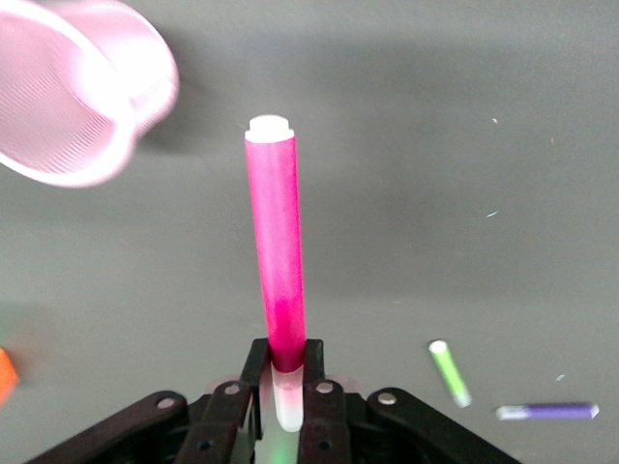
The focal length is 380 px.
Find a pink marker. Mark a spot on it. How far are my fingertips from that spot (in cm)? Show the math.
Where the fingertips would meet: pixel (288, 377), depth ~ 16.4 cm
Pink marker: pixel (269, 137), depth ~ 10.5 cm
Forward = object depth - fingertip depth = 10.5 - 16.4 = -5.9 cm
Right of the fingertips ~ -0.2 cm
Down from the fingertips ~ -9.0 cm
Total distance = sqrt(forward**2 + right**2 + down**2) = sqrt((-5.9)**2 + (-0.2)**2 + (-9.0)**2) = 10.8 cm
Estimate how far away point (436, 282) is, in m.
0.39
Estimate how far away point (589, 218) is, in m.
0.34
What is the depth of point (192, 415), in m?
0.11
